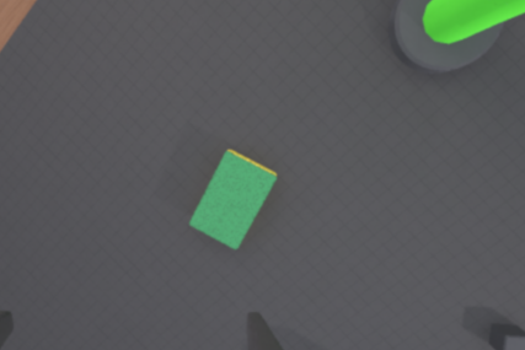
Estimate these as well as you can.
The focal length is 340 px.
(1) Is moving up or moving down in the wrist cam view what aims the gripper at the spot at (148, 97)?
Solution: Up
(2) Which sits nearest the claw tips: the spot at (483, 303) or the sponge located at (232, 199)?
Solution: The sponge located at (232, 199)
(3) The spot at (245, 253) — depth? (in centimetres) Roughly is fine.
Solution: 38 cm
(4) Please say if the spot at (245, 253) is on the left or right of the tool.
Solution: Right
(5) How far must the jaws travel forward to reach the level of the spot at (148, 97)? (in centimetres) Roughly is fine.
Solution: 26 cm
